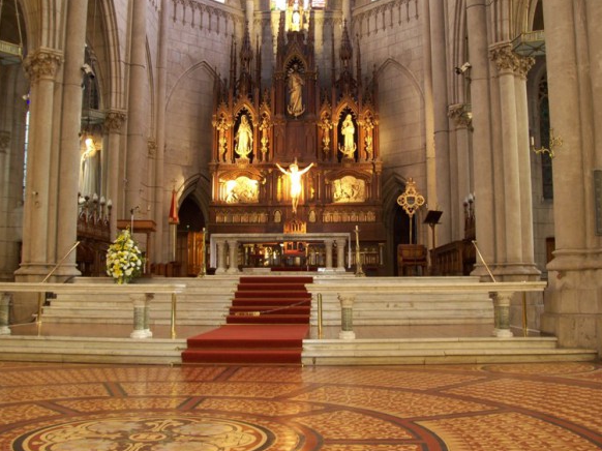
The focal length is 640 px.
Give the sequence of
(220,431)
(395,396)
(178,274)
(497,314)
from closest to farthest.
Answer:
(220,431) < (395,396) < (497,314) < (178,274)

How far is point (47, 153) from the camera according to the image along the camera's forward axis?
14.4 m

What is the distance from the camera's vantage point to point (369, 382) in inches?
269

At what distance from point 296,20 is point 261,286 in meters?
18.1

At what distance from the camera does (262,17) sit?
29.1 meters

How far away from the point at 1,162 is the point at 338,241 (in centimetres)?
1100

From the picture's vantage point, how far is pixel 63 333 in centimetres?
1009

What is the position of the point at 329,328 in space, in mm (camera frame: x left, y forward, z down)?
(-483, 10828, 1748)

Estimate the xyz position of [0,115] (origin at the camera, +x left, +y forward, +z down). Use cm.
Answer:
(940, 1991, -345)

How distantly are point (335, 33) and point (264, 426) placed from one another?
2615 centimetres

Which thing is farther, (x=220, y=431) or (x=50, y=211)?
(x=50, y=211)

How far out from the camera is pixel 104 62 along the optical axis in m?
20.1

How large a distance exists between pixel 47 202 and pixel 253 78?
48.4ft

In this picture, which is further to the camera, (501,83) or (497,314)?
(501,83)

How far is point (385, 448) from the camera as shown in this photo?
409 centimetres

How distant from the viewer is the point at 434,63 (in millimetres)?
20930

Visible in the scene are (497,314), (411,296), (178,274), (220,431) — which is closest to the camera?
(220,431)

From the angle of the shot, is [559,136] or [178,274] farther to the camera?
[178,274]

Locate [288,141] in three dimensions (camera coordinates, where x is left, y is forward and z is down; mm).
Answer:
(527, 25893, -3433)

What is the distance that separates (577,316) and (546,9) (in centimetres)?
465

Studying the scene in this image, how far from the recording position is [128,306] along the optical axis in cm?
1231

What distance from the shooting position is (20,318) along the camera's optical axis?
1360cm

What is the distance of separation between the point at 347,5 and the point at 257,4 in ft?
13.8
